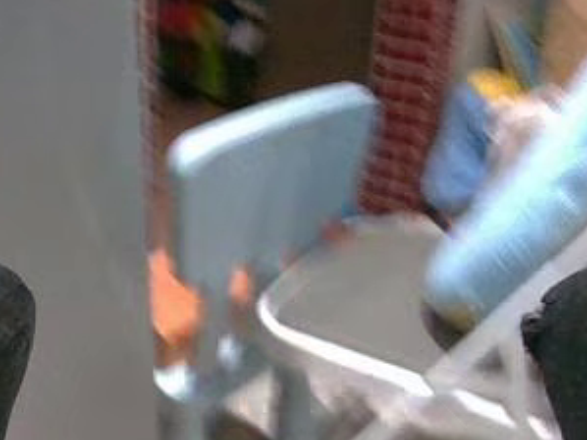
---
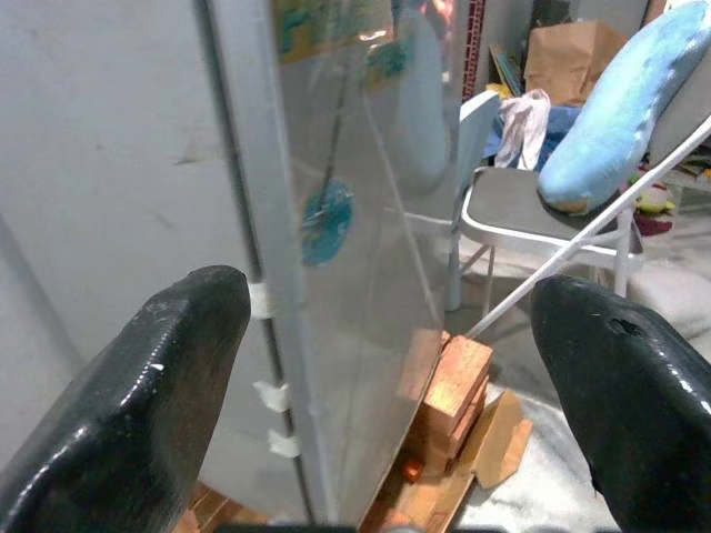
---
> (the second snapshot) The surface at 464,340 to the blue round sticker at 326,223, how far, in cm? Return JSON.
{"answer_cm": 68.0}
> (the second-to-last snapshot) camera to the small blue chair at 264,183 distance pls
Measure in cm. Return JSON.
{"answer_cm": 93.0}
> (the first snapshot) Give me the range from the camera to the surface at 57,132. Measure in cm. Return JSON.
{"answer_cm": 59.5}
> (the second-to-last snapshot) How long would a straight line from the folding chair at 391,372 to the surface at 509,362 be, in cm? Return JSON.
{"answer_cm": 13.4}
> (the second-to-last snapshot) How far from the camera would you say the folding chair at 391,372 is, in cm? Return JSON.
{"answer_cm": 86.6}
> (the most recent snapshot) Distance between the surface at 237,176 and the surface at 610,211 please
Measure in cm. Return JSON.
{"answer_cm": 76.2}
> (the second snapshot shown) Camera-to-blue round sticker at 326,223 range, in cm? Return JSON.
{"answer_cm": 37.5}
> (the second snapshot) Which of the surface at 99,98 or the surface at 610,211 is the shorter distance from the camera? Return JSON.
{"answer": "surface at 99,98"}
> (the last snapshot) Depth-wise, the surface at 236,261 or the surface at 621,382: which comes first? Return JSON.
{"answer": "surface at 621,382"}
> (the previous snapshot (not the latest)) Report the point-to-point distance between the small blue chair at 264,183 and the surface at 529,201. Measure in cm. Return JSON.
{"answer_cm": 28.9}
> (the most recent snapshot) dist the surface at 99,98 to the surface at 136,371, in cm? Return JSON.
{"answer_cm": 34.7}
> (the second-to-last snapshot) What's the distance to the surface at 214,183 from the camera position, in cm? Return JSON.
{"answer_cm": 85.7}
